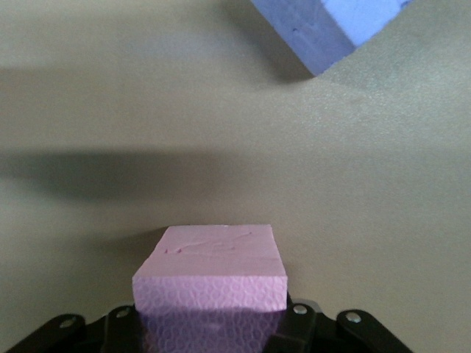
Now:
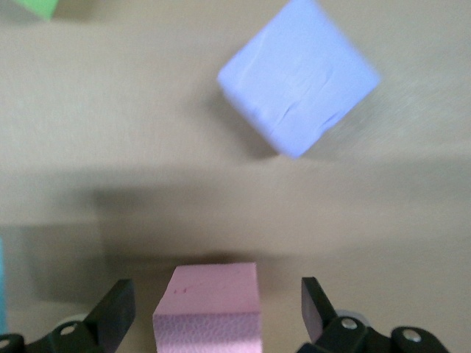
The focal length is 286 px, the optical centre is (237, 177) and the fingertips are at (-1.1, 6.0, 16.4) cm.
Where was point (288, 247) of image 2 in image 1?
[313, 208]
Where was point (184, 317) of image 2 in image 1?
[178, 281]
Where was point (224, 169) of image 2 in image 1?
[237, 95]
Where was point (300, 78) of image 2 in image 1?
out of view
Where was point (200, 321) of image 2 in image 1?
[201, 286]
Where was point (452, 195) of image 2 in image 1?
out of view
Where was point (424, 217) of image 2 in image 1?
out of view
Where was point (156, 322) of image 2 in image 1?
[138, 286]
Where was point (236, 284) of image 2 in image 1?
[248, 246]
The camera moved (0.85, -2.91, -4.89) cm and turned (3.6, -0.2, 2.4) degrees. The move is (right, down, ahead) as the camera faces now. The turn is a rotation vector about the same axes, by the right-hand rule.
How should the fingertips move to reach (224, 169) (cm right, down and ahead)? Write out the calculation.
In image 1: (237, 95)
Lens distortion: small
Corrected for the turn = (237, 95) rotated by (-3.6, 0.2, -2.4) degrees = (235, 114)
Parallax in y = 114 - 169 = -55 px
Pixels from centre = 114 - 177 = -63 px
Depth = (focal length * move down - pixels from centre * move ahead) / parallax = (286 * (-2.91) - (-63) * (-4.89)) / (-55) = (-832.26 - 308.07) / (-55) = -1140.33 / (-55) = 20.7 cm
Right of the camera = (x - centre x) * depth / focal length = (224 - 237) * 20.7 / 286 = -0.9 cm
Down from the camera = (y - centre y) * depth / focal length = (169 - 177) * 20.7 / 286 = -0.6 cm
From the fingertips = (right, down, depth) - fingertips = (-0.9, -0.6, 20.7) - (-1.1, 6.0, 16.4) = (0.2, -6.6, 4.3) cm
Between the fingers? no
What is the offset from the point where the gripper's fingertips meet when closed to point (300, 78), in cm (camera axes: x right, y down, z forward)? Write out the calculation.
In image 1: out of view, so can't triangulate
Depth by eye ~ 14.3 cm
Right of the camera = (x - centre x) * depth / focal length = (300 - 237) * 14.3 / 286 = 3.2 cm
Down from the camera = (y - centre y) * depth / focal length = (78 - 177) * 14.3 / 286 = -5.0 cm
From the fingertips = (right, down, depth) - fingertips = (3.2, -5.0, 14.3) - (-1.1, 6.0, 16.4) = (4.3, -11.0, -2.1) cm
Between the fingers? no
